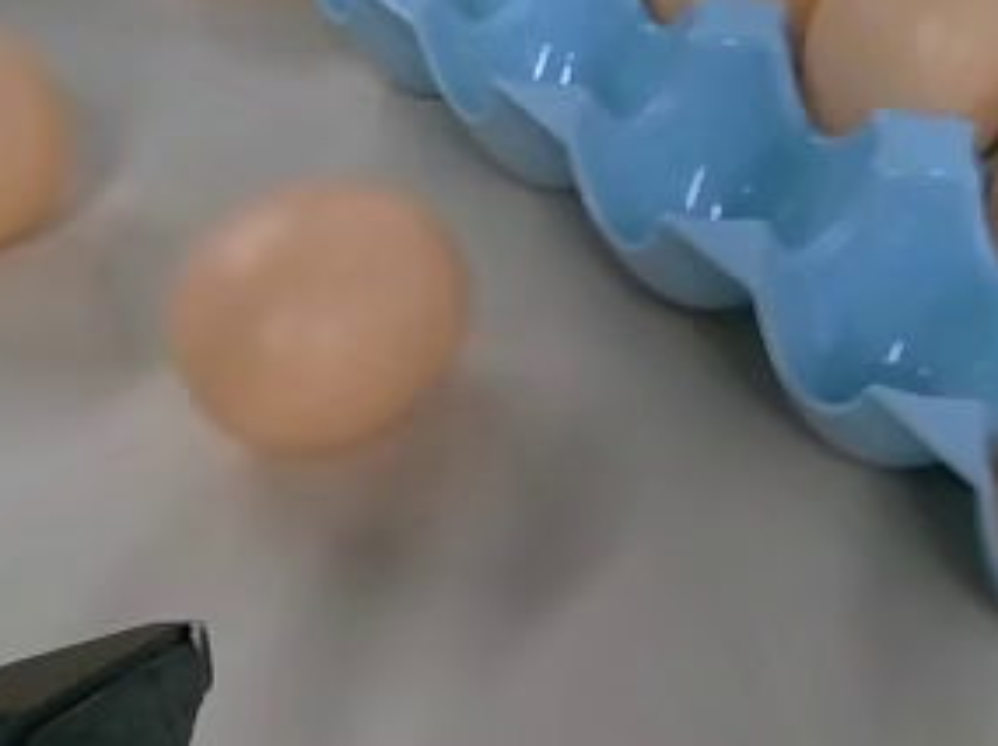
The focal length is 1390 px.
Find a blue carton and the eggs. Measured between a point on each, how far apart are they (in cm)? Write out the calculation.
Blue carton: pixel (866, 295), depth ≈ 22.9 cm
Eggs: pixel (316, 313), depth ≈ 20.4 cm
Difference in the image plane ≈ 8.6 cm
Depth difference = 22.9 - 20.4 = 2.5 cm
Distance = √(difference in the image plane² + depth difference²) = √(8.6² + 2.5²) = 9.0 cm
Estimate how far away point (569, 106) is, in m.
0.254
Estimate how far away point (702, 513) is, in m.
0.227
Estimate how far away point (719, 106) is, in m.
0.249
